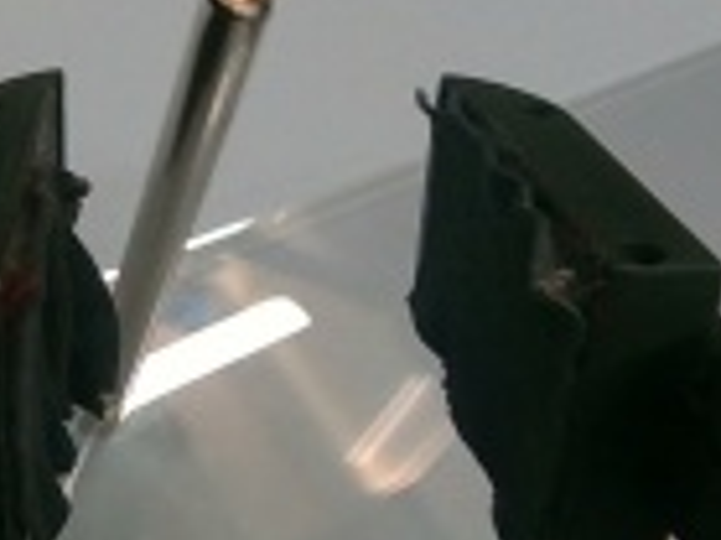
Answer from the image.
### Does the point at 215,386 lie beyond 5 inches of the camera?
yes

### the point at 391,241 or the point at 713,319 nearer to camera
point at 713,319

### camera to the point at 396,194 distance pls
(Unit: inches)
7.4

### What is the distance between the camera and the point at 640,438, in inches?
3.2

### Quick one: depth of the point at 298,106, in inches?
7.5

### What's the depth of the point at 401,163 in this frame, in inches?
7.6

